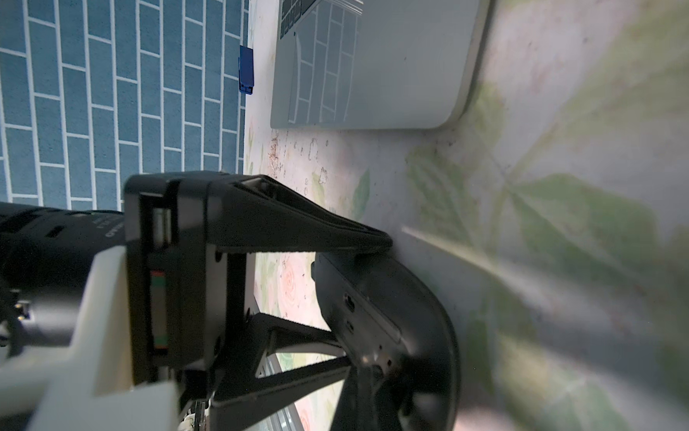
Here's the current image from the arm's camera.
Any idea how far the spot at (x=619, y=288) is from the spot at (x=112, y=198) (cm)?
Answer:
83.8 centimeters
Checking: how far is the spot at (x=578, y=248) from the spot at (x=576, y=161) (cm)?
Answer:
2.2 centimeters
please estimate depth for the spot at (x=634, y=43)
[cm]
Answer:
5.9 centimeters
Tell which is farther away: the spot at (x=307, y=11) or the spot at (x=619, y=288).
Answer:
the spot at (x=307, y=11)
